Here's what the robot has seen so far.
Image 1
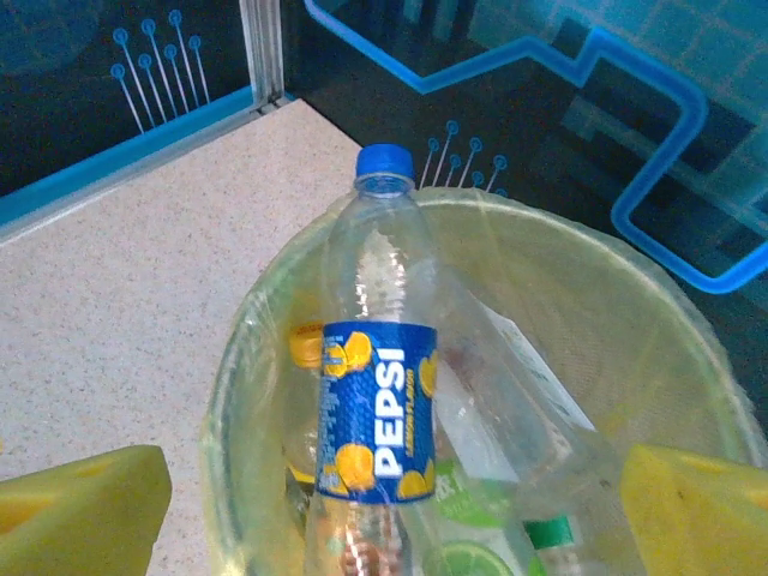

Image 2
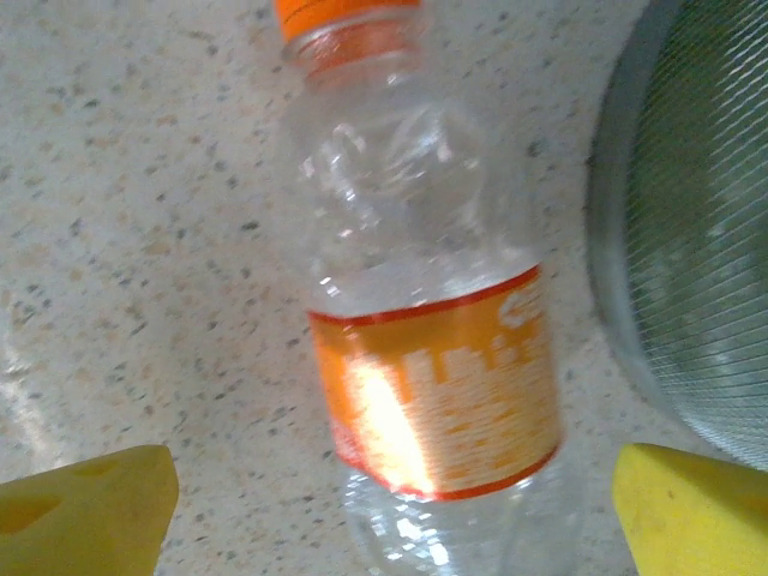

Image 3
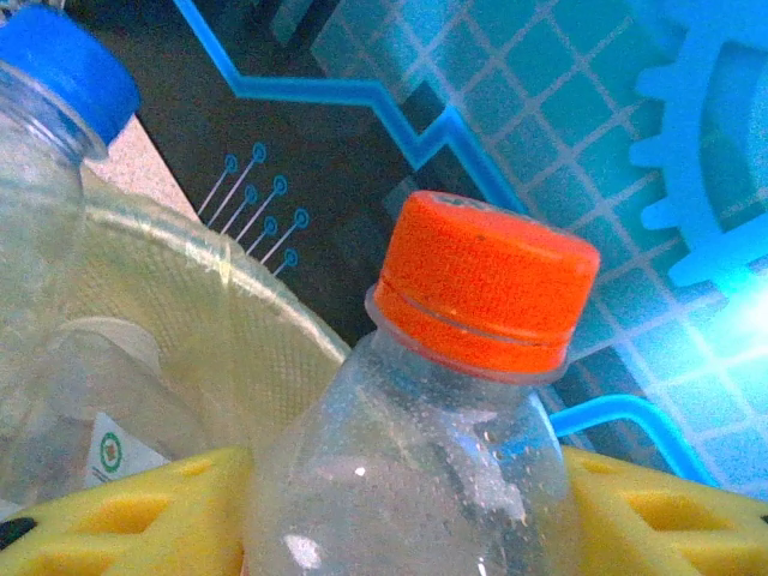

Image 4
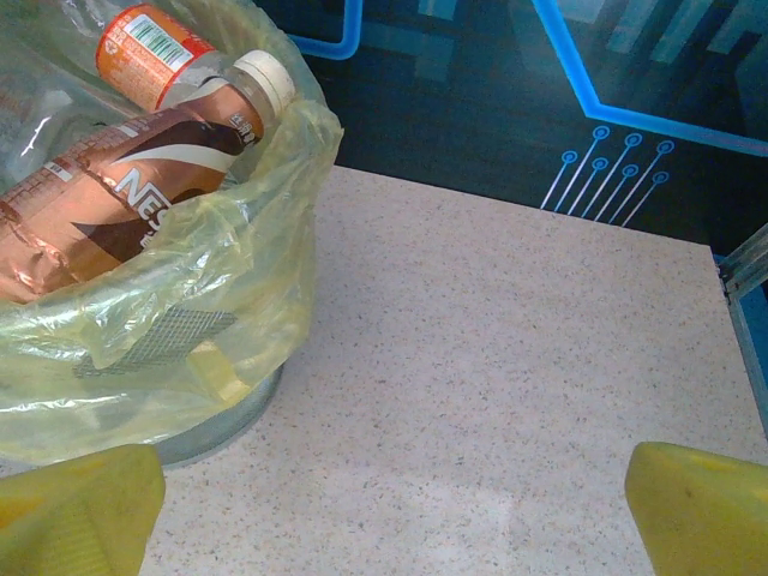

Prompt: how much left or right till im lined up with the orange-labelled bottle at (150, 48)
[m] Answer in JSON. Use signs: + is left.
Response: {"left_m": 0.131}

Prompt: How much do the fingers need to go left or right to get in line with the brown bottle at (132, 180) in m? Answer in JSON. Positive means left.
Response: {"left_m": 0.103}

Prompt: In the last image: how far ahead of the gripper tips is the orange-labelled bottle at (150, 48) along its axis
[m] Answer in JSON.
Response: {"answer_m": 0.219}

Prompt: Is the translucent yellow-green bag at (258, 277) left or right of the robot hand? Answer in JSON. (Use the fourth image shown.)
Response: {"answer": "left"}

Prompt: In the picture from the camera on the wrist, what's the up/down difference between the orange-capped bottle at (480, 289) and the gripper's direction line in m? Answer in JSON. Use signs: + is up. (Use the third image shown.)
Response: {"up_m": 0.042}

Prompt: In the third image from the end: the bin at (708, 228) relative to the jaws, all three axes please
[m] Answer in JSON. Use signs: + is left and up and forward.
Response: {"left_m": -0.087, "up_m": 0.032, "forward_m": 0.054}

